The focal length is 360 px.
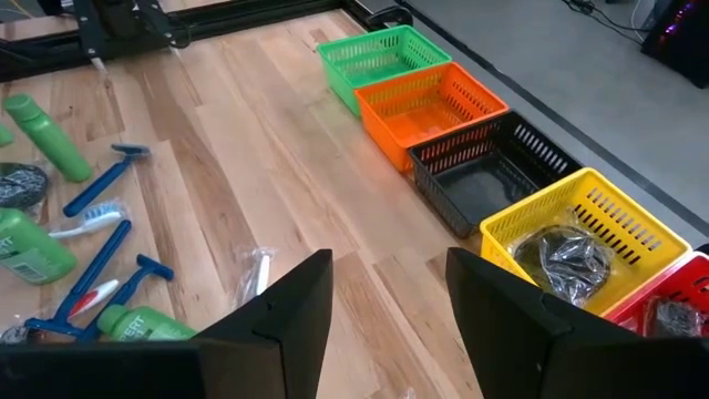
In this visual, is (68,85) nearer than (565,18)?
Yes

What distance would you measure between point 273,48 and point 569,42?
98.95 inches

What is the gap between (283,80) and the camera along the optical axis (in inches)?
21.04

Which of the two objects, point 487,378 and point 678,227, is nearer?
point 487,378

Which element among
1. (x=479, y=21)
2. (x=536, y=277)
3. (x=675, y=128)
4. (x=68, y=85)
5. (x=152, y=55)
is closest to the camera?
(x=536, y=277)

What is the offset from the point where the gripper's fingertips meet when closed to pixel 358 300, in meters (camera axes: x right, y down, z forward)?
(-0.013, 0.075, 0.219)

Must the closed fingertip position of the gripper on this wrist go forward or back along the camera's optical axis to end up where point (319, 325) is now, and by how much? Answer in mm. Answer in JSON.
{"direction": "back", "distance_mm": 26}

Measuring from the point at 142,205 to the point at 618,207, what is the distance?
1.600 ft

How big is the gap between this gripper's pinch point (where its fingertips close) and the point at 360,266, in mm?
246

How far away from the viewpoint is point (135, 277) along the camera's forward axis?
31.8 centimetres

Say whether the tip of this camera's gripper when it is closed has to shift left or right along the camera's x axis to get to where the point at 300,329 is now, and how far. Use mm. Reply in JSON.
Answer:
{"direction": "left", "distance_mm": 22}

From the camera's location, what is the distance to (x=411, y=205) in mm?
398

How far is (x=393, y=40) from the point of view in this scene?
0.54m

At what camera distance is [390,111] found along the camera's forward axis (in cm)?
47.7

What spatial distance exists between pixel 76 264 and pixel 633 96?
8.466 ft

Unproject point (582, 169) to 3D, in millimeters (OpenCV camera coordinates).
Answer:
(222, -30, 359)

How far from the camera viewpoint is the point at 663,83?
2.13 meters

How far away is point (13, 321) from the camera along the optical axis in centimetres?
30.1

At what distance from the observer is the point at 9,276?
325mm

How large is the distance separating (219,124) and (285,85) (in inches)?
4.56

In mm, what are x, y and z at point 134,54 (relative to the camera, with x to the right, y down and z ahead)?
(-357, -226, 557)

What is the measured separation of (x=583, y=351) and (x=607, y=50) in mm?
2973

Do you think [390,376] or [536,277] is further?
[536,277]

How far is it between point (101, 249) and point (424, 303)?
307mm

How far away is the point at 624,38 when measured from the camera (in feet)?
8.07

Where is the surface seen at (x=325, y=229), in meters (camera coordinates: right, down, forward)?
(-0.038, 0.032, 0.374)

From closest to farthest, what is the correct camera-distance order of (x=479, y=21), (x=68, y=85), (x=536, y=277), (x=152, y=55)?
(x=536, y=277), (x=68, y=85), (x=152, y=55), (x=479, y=21)
